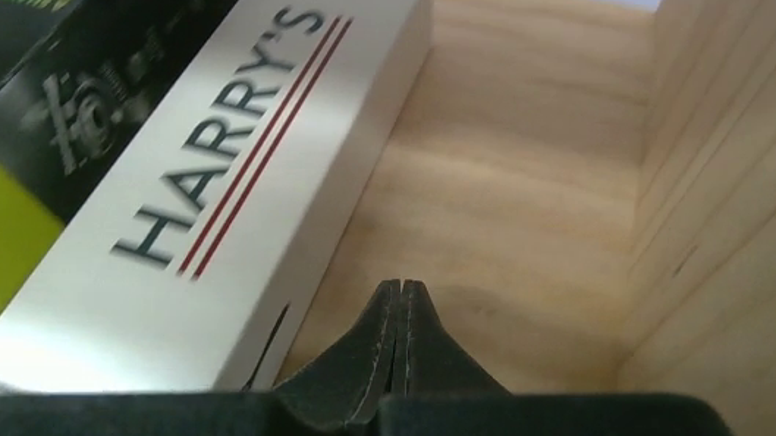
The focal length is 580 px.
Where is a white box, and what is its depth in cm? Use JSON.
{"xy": [179, 281], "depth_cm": 13.7}
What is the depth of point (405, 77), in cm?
20.2
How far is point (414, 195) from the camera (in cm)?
18.9
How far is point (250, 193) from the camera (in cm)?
15.1
